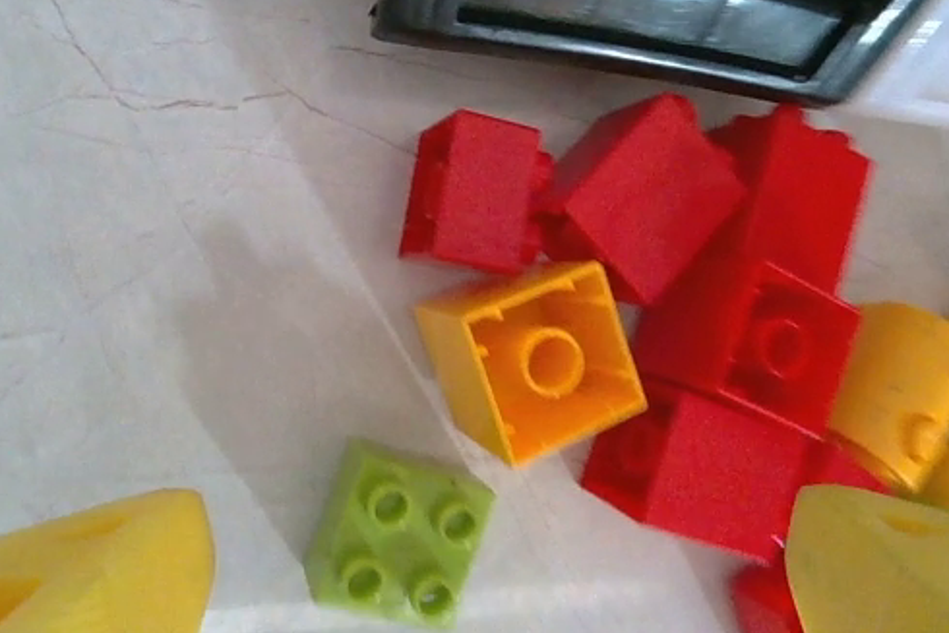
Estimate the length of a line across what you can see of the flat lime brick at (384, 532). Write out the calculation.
Physical span ≈ 3.4 cm
Edge pixels: (324, 512), (473, 564)
Span in pixels = √((473 - 324)² + (564 - 512)²) = 158 px
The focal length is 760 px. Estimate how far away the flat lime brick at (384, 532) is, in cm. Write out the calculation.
Depth = focal length · physical span / span in pixels = 760 · 3.4 / 158 = 16.4 cm
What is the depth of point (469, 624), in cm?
18.7
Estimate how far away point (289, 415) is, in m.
0.173
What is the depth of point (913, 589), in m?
0.067
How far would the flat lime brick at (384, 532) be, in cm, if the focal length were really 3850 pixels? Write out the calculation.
Depth = focal length · physical span / span in pixels = 3850 · 3.4 / 158 = 82.8 cm
